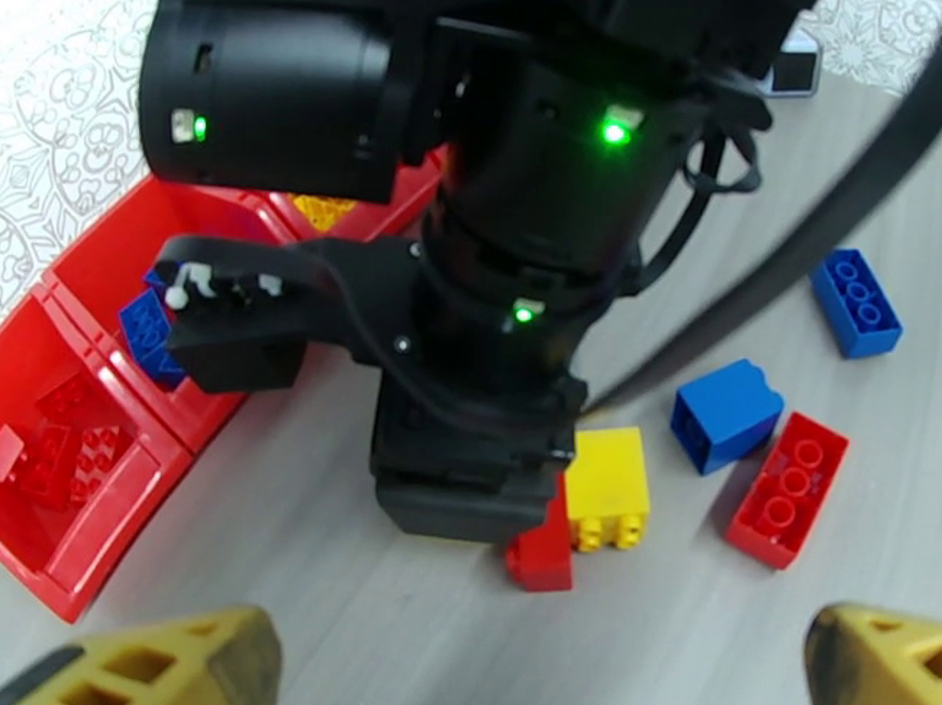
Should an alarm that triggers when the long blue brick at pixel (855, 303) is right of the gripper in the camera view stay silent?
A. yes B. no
B
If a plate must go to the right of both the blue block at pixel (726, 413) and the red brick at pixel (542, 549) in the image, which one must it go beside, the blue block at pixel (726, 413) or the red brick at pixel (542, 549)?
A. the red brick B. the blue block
B
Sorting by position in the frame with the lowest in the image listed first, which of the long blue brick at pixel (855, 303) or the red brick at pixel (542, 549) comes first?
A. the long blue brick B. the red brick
B
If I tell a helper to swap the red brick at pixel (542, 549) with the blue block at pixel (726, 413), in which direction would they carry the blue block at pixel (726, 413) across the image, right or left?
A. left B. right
A
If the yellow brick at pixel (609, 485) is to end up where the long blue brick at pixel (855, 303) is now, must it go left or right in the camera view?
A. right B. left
A
